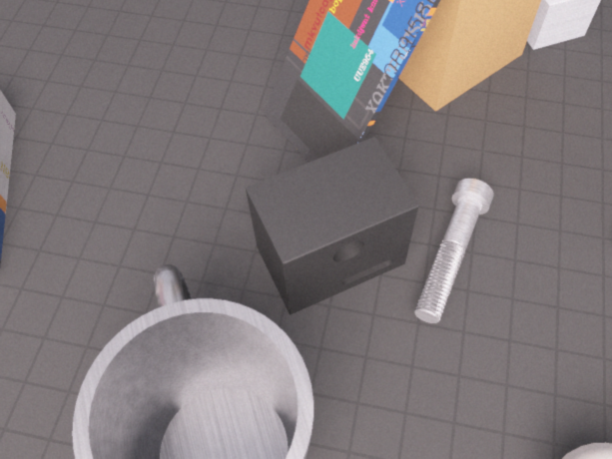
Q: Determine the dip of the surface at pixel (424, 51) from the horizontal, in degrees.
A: 90
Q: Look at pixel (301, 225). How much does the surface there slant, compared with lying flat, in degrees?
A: 0
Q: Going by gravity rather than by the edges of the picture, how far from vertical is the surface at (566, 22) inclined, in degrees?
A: 0
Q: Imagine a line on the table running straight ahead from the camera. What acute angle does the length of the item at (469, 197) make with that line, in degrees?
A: 27
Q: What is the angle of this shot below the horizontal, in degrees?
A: 61
